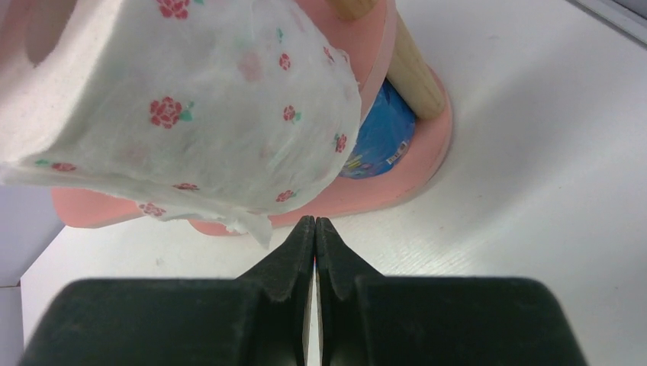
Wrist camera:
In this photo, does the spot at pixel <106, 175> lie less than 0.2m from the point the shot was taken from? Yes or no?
Yes
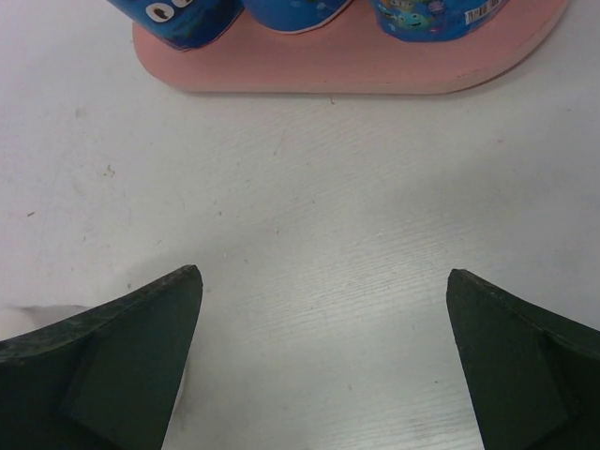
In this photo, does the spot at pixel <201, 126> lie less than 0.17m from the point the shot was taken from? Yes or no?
No
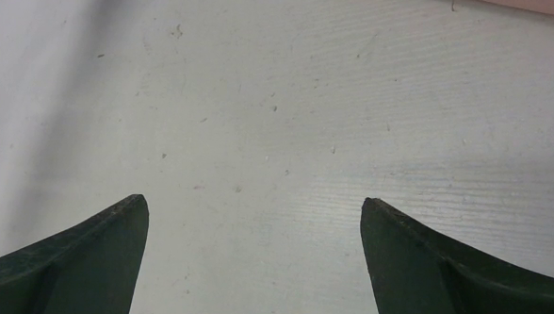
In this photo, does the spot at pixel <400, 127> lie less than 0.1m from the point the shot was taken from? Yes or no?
No
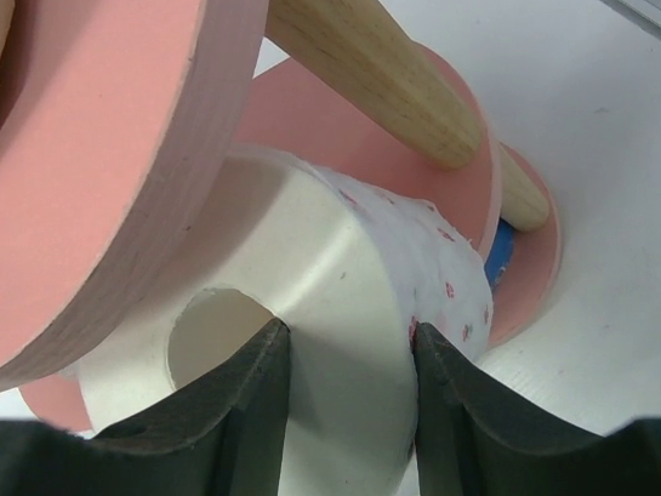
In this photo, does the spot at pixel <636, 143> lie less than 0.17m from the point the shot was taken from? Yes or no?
No
